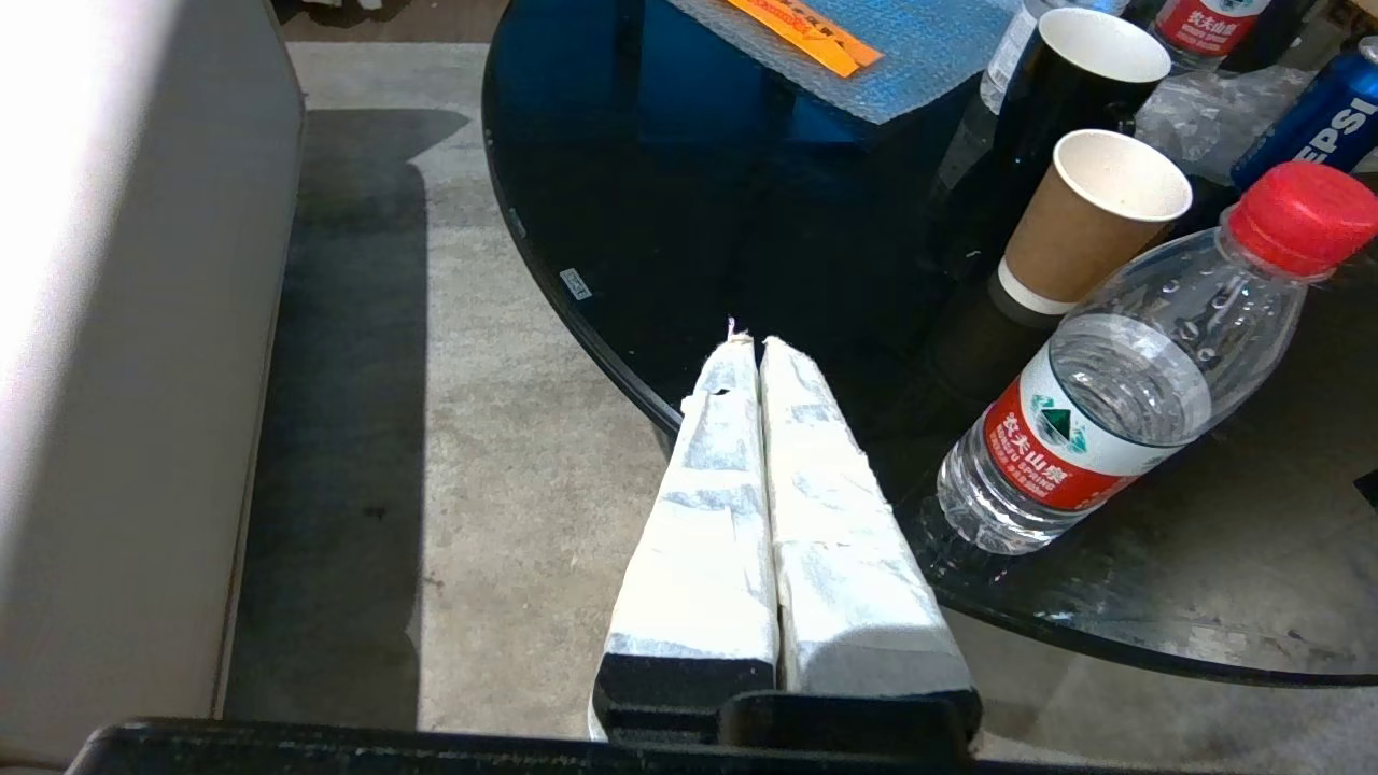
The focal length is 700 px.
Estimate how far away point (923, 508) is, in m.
0.37
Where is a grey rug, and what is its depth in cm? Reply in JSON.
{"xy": [461, 461], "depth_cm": 83.3}
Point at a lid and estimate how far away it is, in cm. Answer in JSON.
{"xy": [1304, 219], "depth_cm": 19.4}
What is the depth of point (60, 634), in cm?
36.3
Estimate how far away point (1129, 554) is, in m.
0.37
